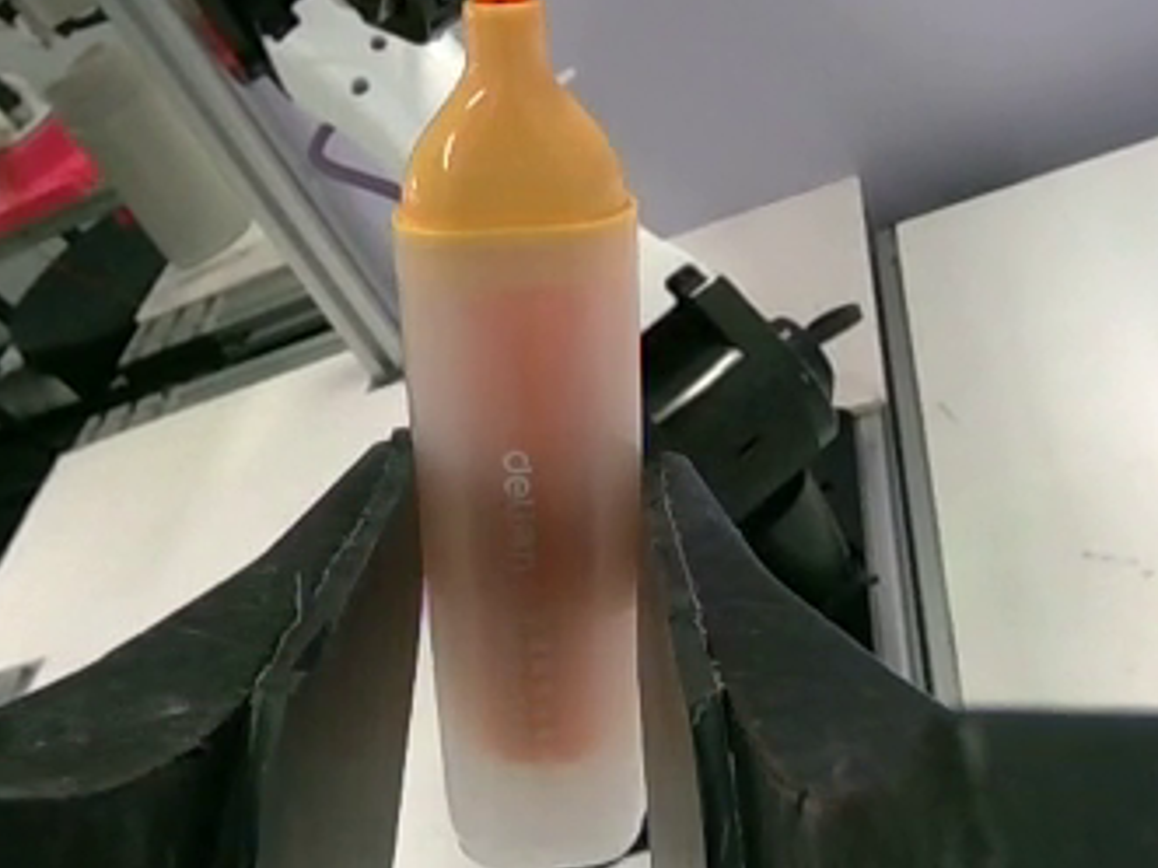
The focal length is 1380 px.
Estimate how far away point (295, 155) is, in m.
0.787
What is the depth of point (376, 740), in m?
0.113
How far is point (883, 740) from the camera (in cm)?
7.4
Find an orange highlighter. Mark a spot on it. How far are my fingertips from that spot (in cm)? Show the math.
Where the fingertips would meet: at (528, 482), depth: about 14.9 cm
Orange highlighter: at (519, 218), depth: about 12.7 cm
Forward = object depth - fingertip depth = 12.7 - 14.9 = -2.2 cm
Right of the fingertips: about 0.0 cm
Down from the fingertips: about -2.7 cm
Distance = sqrt(forward^2 + right^2 + down^2) = sqrt((-2.2)^2 + 0.0^2 + (-2.7)^2) = 3.5 cm
